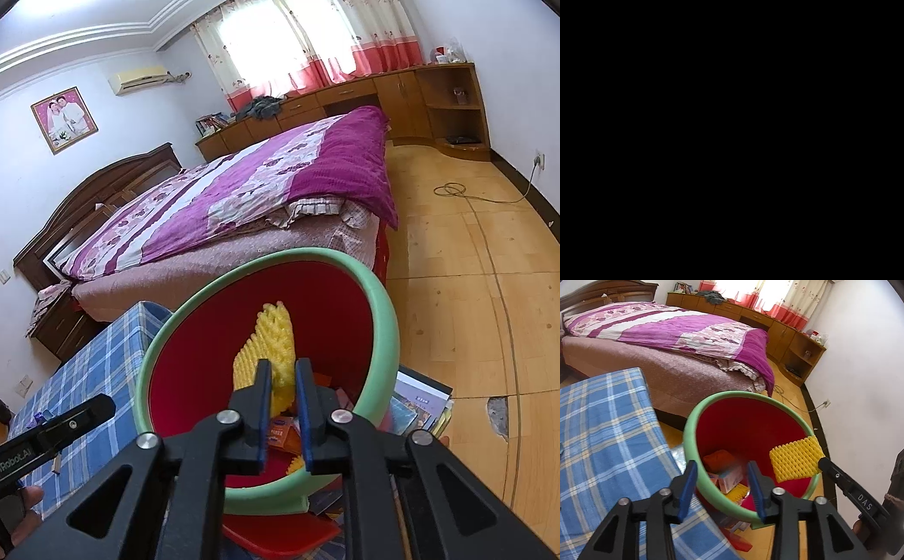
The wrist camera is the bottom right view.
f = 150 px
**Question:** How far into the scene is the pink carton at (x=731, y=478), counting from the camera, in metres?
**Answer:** ~0.377m.

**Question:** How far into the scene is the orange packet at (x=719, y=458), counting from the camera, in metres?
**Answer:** ~0.395m.

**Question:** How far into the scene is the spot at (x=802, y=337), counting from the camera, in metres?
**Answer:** ~1.924m.

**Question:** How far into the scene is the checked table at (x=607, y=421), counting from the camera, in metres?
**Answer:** ~0.173m.

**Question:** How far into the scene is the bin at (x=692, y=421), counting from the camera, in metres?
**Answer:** ~0.196m.

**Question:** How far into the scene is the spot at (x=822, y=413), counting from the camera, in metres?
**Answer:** ~1.398m.

